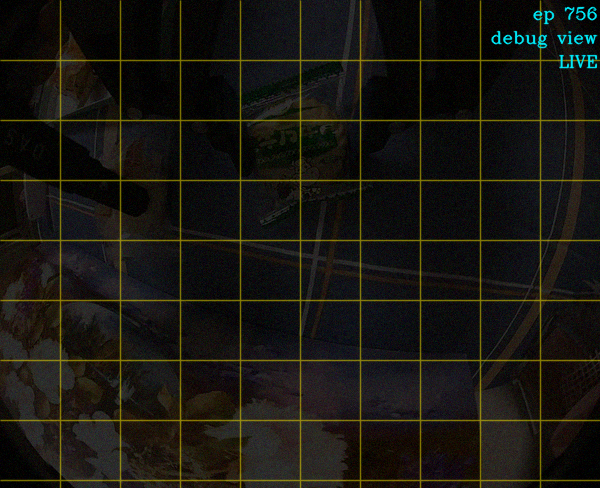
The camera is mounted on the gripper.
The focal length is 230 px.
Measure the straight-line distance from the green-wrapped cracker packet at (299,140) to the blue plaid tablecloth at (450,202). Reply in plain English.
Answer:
About 100 millimeters.
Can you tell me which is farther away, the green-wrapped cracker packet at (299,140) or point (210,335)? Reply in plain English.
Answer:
That's point (210,335).
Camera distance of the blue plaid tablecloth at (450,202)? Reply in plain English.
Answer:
It's about 123 millimeters away.
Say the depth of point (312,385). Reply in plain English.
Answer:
It's about 135 millimeters away.
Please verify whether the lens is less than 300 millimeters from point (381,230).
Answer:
Yes
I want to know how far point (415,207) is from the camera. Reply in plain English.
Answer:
Estimated at 128 millimeters.
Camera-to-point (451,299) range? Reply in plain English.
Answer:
Somewhere near 142 millimeters.
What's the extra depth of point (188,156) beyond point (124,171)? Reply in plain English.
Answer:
Estimated 31 millimeters.
